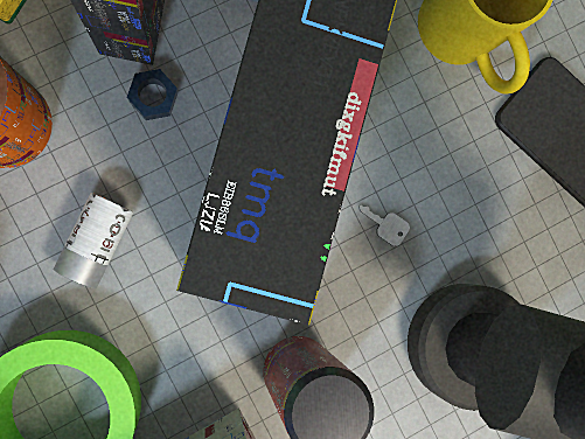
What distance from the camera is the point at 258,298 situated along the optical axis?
0.976 ft

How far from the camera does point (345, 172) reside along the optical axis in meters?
0.305

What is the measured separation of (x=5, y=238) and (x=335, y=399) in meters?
0.272

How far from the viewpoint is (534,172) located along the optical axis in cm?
54.0

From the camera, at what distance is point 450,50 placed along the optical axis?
1.667 feet

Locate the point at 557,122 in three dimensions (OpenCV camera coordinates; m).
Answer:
(0.215, -0.079, 0.536)

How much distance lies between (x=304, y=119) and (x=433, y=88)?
259mm

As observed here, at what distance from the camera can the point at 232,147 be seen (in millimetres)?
298

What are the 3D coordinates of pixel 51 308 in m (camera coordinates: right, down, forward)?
(-0.177, 0.066, 0.484)

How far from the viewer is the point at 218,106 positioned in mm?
506

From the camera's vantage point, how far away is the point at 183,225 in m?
0.499

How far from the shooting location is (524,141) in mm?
531

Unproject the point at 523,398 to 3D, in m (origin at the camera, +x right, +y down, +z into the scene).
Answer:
(0.121, 0.094, 0.343)

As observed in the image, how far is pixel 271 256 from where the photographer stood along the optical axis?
29.9cm
